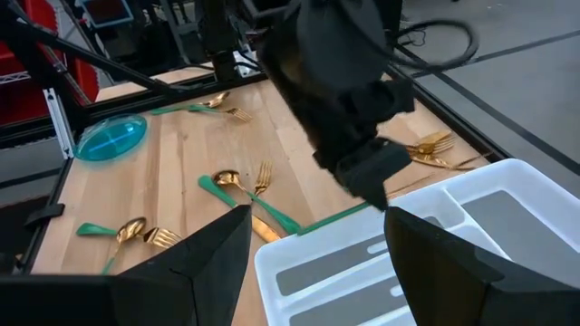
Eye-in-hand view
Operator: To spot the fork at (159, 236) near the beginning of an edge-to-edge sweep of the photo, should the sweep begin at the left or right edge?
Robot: left
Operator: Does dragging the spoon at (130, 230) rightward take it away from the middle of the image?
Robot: no
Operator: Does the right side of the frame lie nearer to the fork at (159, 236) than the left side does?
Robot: no
